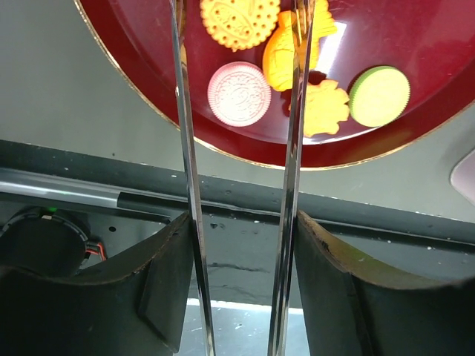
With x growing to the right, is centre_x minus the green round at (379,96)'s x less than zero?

yes

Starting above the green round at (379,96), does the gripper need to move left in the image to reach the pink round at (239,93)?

yes

